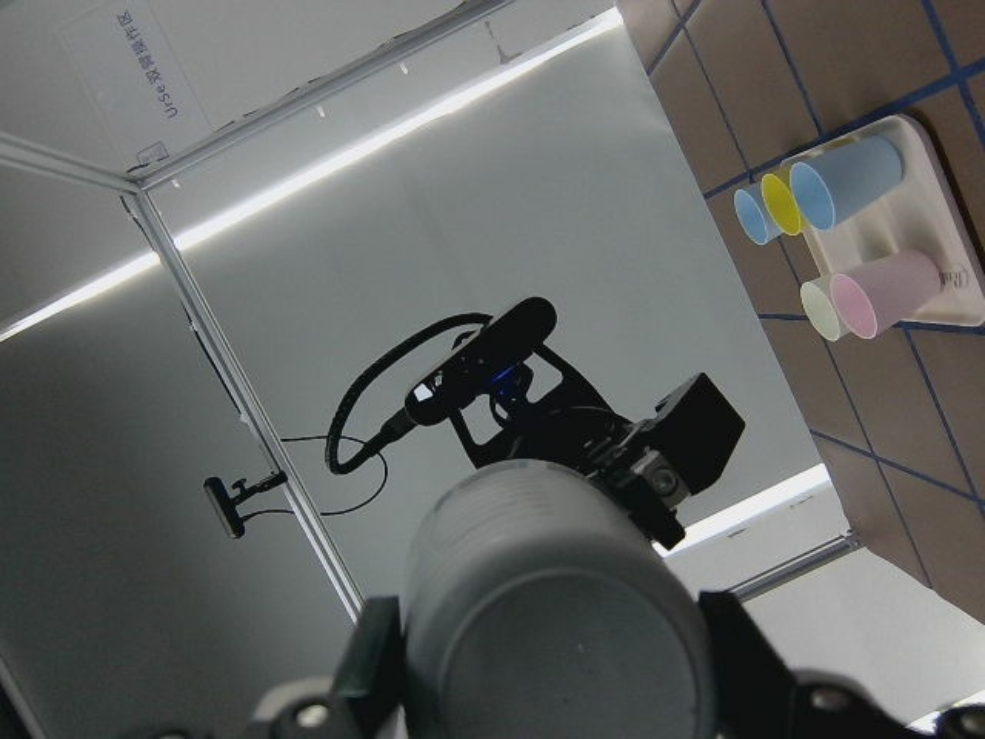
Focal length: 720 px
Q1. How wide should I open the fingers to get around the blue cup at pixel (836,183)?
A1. 6.6 cm

